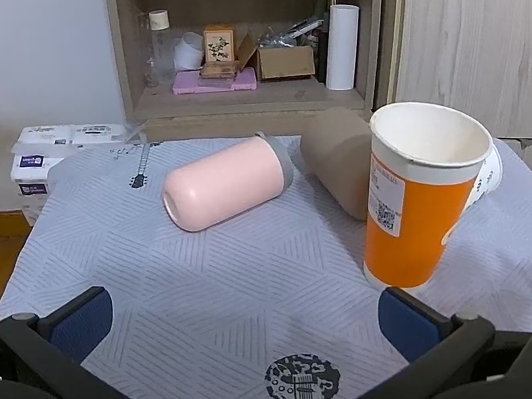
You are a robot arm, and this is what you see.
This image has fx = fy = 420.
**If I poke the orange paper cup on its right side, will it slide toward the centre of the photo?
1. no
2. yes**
2

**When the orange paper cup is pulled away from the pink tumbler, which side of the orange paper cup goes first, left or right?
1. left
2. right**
2

